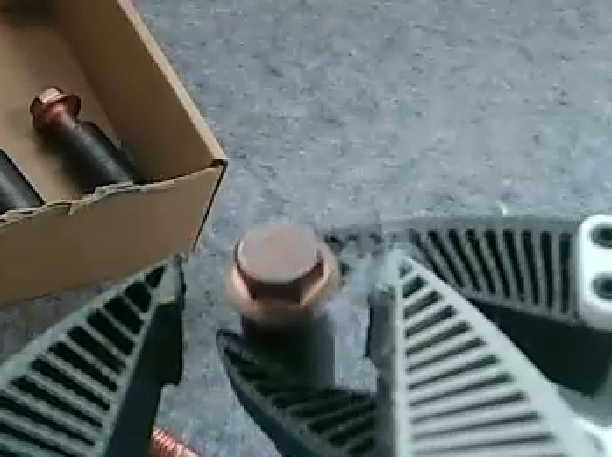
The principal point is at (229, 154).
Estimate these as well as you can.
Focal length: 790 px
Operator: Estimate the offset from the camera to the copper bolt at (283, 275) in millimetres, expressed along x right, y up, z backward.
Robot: (9, -21, -137)
